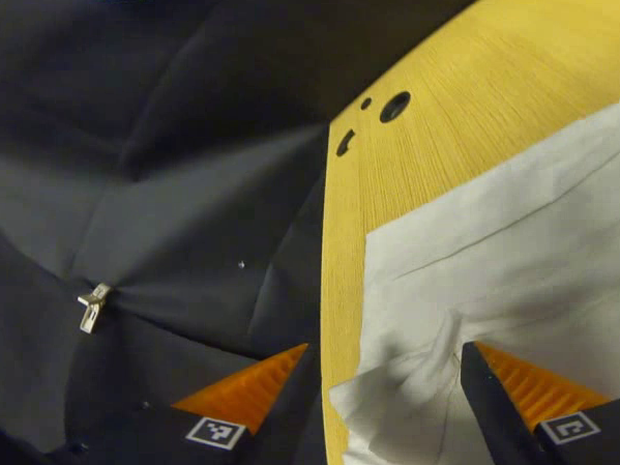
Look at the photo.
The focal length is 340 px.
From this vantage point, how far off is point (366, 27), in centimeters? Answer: It's about 40.1 centimeters away.
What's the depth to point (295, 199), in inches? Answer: I'd say 24.7 inches.
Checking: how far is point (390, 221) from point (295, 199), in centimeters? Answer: Roughly 35.0 centimeters.
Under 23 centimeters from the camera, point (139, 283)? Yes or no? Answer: No
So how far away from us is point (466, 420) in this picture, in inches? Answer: That's 5.4 inches.
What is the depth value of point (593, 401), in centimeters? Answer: It's roughly 6.3 centimeters from the lens.
